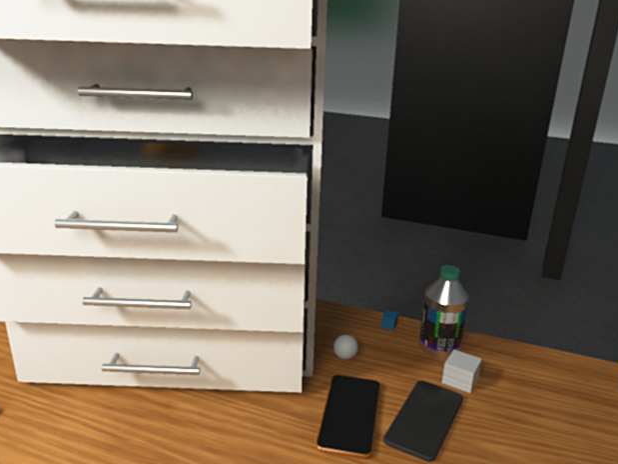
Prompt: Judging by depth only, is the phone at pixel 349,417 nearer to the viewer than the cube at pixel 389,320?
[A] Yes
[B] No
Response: A

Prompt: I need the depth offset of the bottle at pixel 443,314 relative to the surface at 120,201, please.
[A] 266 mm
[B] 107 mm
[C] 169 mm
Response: A

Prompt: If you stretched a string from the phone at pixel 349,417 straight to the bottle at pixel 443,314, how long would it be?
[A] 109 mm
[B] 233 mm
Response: B

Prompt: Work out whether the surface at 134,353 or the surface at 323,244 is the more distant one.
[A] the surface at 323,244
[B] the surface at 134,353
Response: A

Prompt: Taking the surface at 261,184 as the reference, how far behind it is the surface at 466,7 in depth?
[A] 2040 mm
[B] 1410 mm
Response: A

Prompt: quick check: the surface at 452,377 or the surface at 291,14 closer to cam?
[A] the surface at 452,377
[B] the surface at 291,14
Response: B

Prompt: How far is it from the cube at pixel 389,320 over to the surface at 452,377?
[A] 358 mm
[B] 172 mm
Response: B

